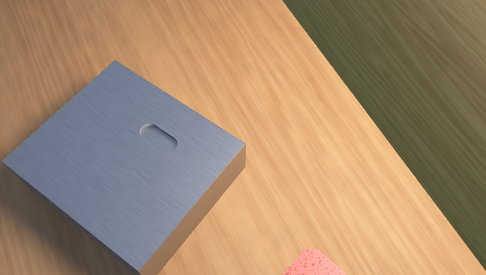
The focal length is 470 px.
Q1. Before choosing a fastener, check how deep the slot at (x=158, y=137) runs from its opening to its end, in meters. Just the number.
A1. 0.005

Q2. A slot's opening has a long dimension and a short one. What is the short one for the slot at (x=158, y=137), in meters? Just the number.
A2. 0.020

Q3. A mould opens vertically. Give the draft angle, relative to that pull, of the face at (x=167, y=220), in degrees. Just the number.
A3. 90

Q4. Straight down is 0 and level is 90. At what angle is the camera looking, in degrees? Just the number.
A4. 30

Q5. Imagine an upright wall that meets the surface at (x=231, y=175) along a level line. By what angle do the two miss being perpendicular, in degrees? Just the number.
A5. 90

